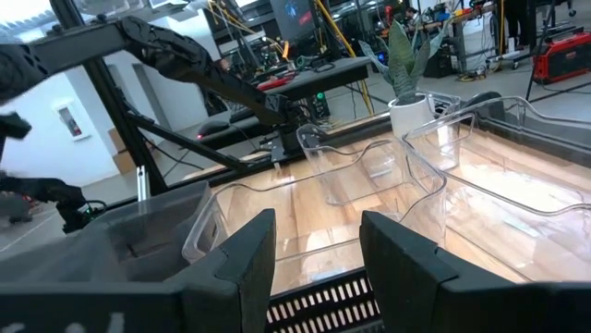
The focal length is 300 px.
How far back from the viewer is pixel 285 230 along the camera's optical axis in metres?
0.465

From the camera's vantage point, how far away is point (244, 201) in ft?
2.001

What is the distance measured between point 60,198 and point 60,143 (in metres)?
4.275

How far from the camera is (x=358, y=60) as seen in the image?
1035 millimetres

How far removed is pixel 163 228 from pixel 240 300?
0.387 metres

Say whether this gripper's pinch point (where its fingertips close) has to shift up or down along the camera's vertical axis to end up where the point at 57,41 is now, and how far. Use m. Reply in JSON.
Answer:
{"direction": "up", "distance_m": 0.178}

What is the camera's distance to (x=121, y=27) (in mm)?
437

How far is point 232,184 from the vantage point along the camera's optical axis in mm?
691

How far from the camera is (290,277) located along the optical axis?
0.366 m

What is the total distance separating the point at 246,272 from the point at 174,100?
13.435ft

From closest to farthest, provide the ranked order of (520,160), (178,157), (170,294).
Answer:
1. (170,294)
2. (520,160)
3. (178,157)

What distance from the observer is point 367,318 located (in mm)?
261

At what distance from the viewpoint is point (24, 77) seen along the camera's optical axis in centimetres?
33.8

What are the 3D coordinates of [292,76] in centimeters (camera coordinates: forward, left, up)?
(112.2, 0.5, 34.3)

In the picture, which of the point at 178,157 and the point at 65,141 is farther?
the point at 65,141

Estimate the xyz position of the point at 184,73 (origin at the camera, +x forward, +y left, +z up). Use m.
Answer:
(0.515, 0.189, 0.163)

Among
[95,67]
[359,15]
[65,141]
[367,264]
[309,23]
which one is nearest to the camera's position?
[367,264]

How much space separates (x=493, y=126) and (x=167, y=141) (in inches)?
28.27

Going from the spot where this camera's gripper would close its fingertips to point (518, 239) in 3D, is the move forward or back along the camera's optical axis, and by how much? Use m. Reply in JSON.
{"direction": "forward", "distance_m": 0.200}

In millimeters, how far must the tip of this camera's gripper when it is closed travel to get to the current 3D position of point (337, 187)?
371

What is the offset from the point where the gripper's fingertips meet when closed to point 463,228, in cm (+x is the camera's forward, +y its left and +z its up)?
(24.1, -18.9, -5.2)

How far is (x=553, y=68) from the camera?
266.9cm

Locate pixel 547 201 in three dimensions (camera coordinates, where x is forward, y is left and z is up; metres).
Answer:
(0.345, -0.296, -0.039)

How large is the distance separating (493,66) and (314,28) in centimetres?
336.1

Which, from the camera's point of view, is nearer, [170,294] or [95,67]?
[170,294]

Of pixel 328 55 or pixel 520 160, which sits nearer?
pixel 520 160

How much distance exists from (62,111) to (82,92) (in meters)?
0.365
